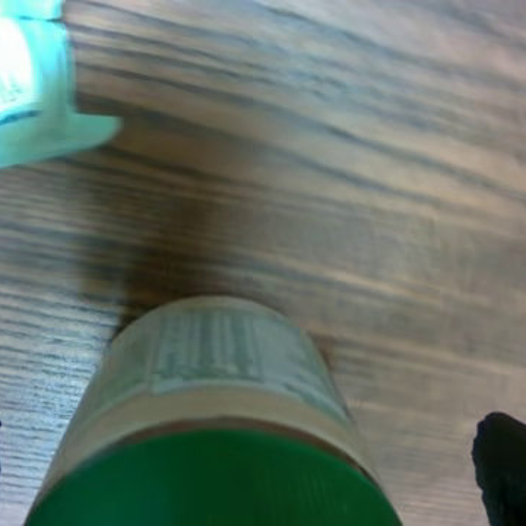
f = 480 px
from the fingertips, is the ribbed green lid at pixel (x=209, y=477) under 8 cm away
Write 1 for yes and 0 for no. 1
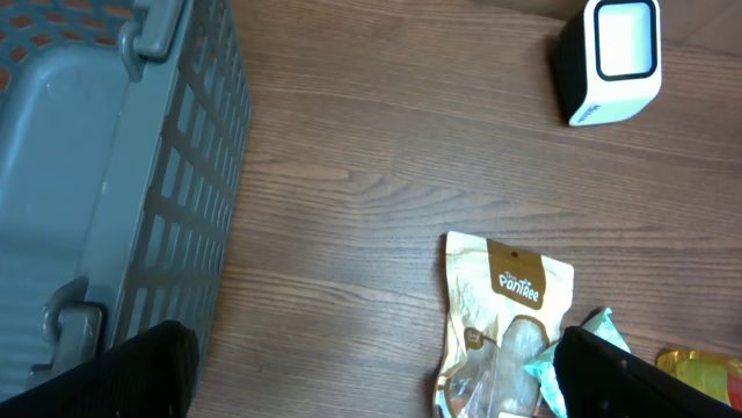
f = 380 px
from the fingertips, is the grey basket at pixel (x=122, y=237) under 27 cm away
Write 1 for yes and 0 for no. 1
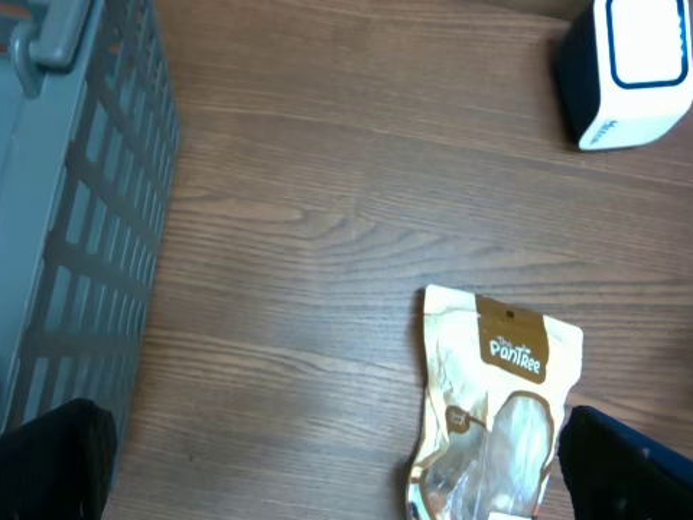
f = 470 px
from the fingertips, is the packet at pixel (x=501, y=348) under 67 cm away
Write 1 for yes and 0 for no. 1
